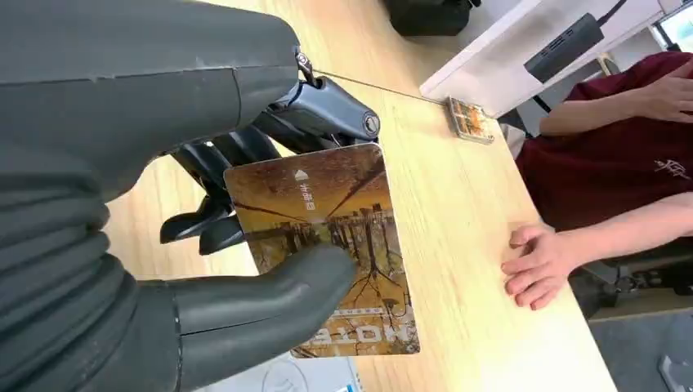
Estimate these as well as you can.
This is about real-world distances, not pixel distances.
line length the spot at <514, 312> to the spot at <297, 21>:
403 millimetres
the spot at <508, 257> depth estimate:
439 millimetres
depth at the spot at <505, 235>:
457 millimetres
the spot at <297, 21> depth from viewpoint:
377 millimetres
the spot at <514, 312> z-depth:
395 millimetres
